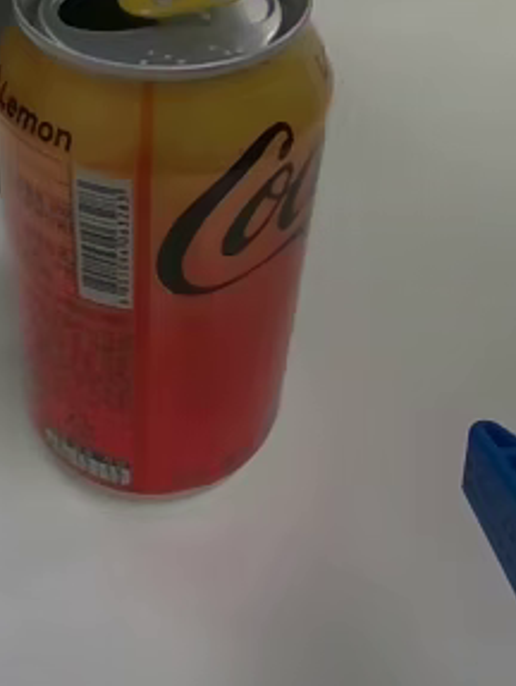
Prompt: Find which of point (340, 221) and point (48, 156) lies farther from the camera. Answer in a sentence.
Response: The farther one is point (340, 221).

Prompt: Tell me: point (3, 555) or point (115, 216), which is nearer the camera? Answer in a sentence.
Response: Point (115, 216) sits closer.

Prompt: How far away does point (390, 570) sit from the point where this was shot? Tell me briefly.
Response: Estimated at 0.228 metres.

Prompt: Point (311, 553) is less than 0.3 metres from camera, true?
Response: yes

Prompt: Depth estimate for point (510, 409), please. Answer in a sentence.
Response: Its depth is about 0.262 metres.

